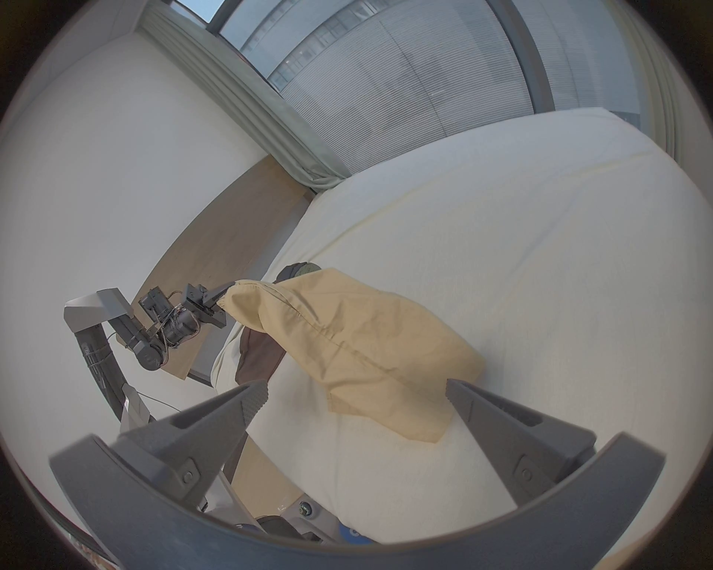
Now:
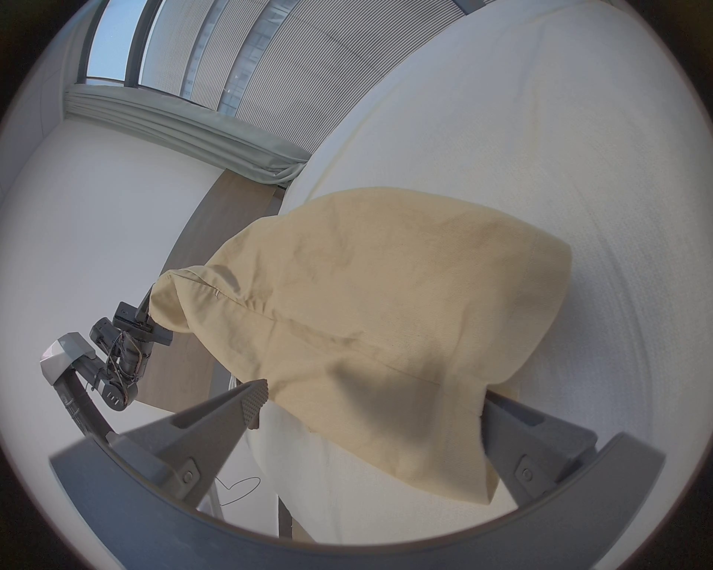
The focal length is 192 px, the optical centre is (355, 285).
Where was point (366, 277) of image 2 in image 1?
[403, 347]
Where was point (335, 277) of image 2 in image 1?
[389, 342]
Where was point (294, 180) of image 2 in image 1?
[327, 191]
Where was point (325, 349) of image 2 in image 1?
[376, 372]
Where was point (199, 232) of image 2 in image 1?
[229, 207]
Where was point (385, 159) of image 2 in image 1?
[422, 252]
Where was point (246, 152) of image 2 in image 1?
[295, 148]
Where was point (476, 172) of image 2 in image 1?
[467, 307]
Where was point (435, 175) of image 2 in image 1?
[448, 293]
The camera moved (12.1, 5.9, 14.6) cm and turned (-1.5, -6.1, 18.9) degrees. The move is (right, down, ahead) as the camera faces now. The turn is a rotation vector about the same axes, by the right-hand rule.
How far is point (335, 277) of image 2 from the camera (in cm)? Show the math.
Match in image 1: (389, 342)
Lens distortion: small
Without the rotation = (389, 342) rotated by (1.5, 6.1, -18.9) degrees = (426, 321)
Disparity in x = 426 - 335 = 91 px
Pixels from centre = 426 - 355 = 71 px
Depth = (focal length × move right - pixels from centre × move ahead) / disparity = (192 × 12.1 - 71 × 14.6) / 91 = (2323.2 - 1036.6) / 91 = 1286.6 / 91 = 14.1 cm
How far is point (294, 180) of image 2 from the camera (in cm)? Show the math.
Match in image 1: (327, 191)
Lens distortion: too large to triangulate
Depth by eye ≈ 112.0 cm
